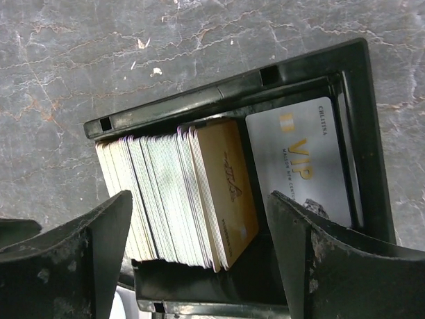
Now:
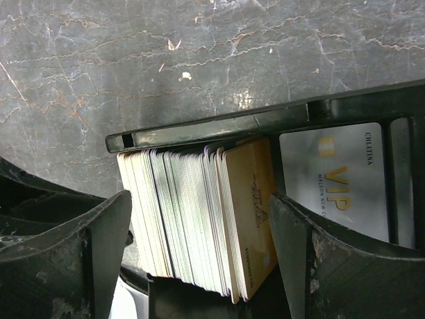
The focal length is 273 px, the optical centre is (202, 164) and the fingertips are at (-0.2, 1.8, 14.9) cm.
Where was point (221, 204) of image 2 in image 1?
[197, 181]
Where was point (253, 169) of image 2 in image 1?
[223, 148]
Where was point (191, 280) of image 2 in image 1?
[174, 259]
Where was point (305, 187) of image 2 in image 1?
[273, 162]
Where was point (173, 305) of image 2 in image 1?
[159, 285]
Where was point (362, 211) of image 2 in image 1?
[322, 179]
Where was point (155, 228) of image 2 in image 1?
[137, 213]
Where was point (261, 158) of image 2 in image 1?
[230, 139]
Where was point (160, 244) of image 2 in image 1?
[142, 229]
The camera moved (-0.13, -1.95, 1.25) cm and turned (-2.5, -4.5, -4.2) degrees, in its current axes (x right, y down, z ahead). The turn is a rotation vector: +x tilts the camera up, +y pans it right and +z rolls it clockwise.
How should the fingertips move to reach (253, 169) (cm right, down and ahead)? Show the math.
In image 1: (223, 148)
Lens distortion: small
With the camera's turn undone = (223, 148) rotated by (2.5, 4.5, 4.2) degrees = (246, 138)
Parallax in y = 138 − 169 = -31 px
Pixels from centre = 138 − 164 = -26 px
Depth = (focal length × move down − pixels from centre × move ahead) ÷ parallax = (273 × (-1.95) − (-26) × 1.25) ÷ (-31) = (-532.35 − (-32.5)) ÷ (-31) = -499.85 ÷ (-31) = 16.1 cm
Right of the camera = (x − centre x) × depth ÷ focal length = (253 − 202) × 16.1 ÷ 273 = 3.0 cm
Down from the camera = (y − centre y) × depth ÷ focal length = (169 − 164) × 16.1 ÷ 273 = 0.3 cm
From the fingertips = (right, down, depth) − fingertips = (3.0, 0.3, 16.1) − (-0.2, 1.8, 14.9) = (3.2, -1.5, 1.2) cm
Is that point where the fingertips would close? no
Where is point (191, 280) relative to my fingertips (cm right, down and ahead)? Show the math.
In image 1: (174, 259)
Lens distortion: small
With the camera's turn undone = (174, 259) rotated by (2.5, 4.5, 4.2) degrees = (189, 244)
Parallax in y = 244 − 280 = -36 px
Pixels from centre = 244 − 164 = 80 px
Depth = (focal length × move down − pixels from centre × move ahead) ÷ parallax = (273 × (-1.95) − 80 × 1.25) ÷ (-36) = (-532.35 − 100) ÷ (-36) = -632.35 ÷ (-36) = 17.6 cm
Right of the camera = (x − centre x) × depth ÷ focal length = (191 − 202) × 17.6 ÷ 273 = -0.7 cm
Down from the camera = (y − centre y) × depth ÷ focal length = (280 − 164) × 17.6 ÷ 273 = 7.5 cm
From the fingertips = (right, down, depth) − fingertips = (-0.7, 7.5, 17.6) − (-0.2, 1.8, 14.9) = (-0.5, 5.7, 2.7) cm
Is that point where the fingertips would close? no
